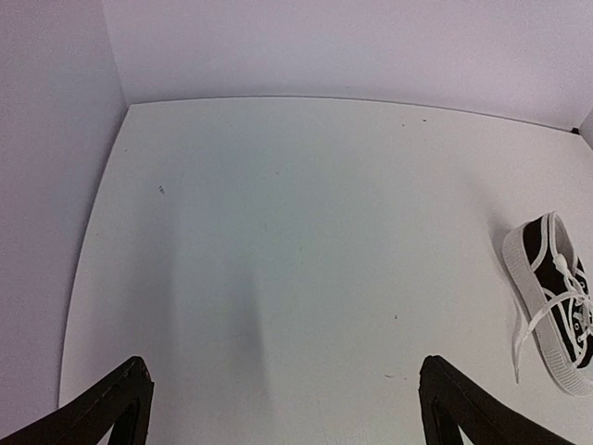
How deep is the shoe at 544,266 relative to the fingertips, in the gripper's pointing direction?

17.0 cm

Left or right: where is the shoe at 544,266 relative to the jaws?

right

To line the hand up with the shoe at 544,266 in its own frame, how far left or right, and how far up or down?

right: 29.9 cm / down: 8.4 cm

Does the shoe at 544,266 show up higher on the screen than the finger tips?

yes

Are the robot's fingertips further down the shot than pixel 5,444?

no

